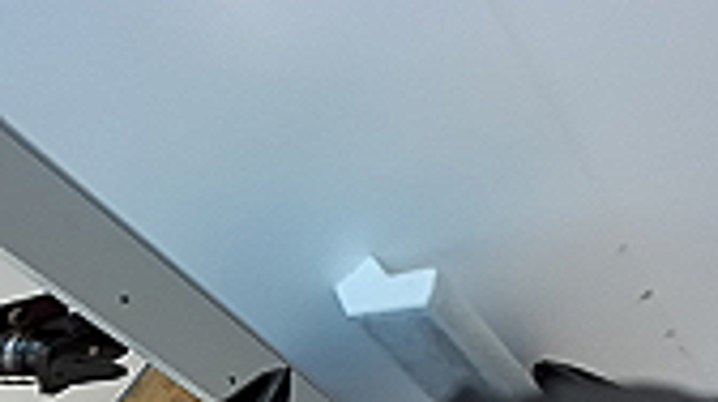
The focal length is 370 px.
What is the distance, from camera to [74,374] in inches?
15.46

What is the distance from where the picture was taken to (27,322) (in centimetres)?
41.6
